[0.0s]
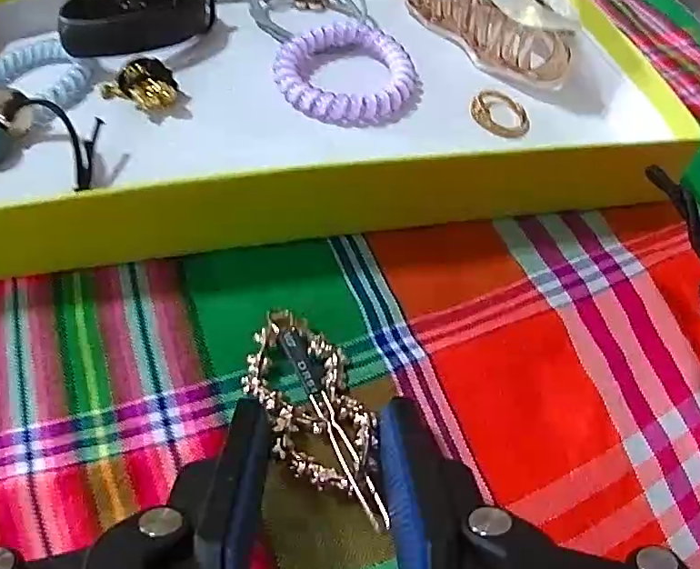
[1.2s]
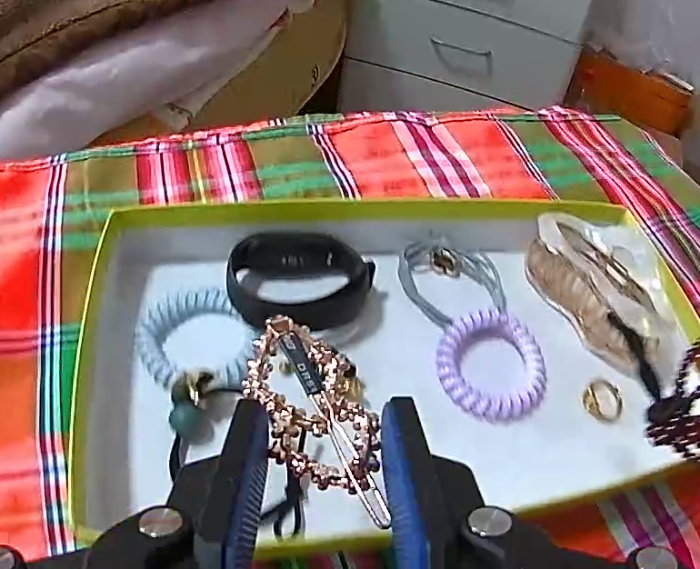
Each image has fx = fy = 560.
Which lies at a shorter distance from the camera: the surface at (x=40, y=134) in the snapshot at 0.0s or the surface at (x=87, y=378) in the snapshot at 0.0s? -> The nearer one is the surface at (x=87, y=378) in the snapshot at 0.0s.
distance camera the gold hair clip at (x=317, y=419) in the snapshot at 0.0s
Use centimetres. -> Looks like 12.8 centimetres.
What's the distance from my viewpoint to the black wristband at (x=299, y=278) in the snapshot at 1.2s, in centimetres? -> Estimated at 25.4 centimetres.
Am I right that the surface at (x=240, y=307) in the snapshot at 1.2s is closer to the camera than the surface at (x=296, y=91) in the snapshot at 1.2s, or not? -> yes
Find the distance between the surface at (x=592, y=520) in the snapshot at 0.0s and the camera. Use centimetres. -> I'd say 12.3 centimetres.
